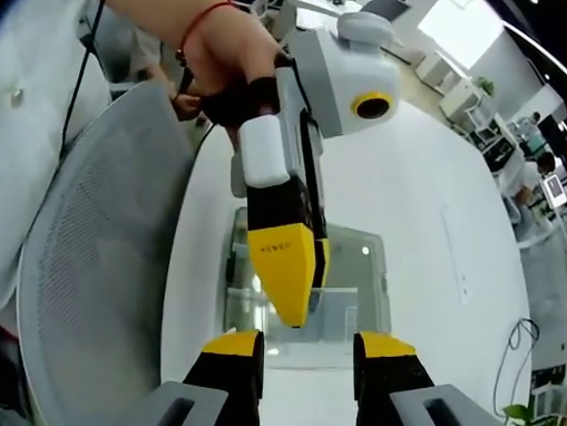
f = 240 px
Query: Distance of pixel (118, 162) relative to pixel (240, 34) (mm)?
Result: The distance is about 204 millimetres.
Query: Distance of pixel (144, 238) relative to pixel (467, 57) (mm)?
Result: The distance is about 5852 millimetres.
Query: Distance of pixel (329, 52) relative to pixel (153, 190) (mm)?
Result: The distance is about 276 millimetres.
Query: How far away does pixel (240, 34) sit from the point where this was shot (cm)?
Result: That's 11.9 centimetres.
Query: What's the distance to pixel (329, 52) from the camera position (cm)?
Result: It's about 11.0 centimetres away.
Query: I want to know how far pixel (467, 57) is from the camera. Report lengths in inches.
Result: Maybe 117.7 inches.
